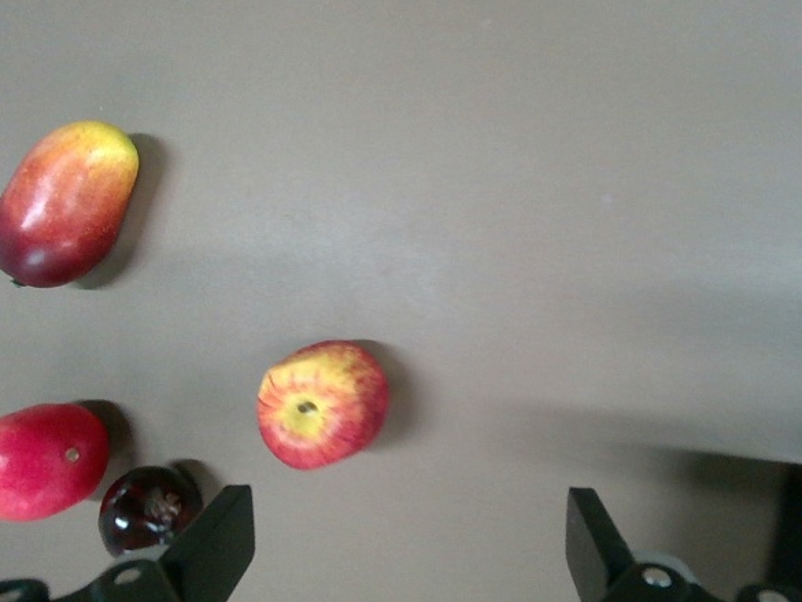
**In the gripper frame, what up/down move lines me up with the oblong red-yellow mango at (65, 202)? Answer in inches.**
up 4.6 inches

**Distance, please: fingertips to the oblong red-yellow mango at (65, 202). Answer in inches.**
12.0 inches

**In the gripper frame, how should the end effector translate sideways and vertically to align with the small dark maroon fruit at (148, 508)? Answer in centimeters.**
left 17.2 centimeters, down 7.1 centimeters

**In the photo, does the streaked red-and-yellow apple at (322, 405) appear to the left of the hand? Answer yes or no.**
yes

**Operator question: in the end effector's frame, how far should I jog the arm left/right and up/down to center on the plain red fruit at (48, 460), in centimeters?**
left 23.6 centimeters, down 4.3 centimeters

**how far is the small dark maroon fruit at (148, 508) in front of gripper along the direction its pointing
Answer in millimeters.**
155 millimeters

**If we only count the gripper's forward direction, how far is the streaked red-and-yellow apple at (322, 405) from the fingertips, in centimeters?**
12.3 centimeters

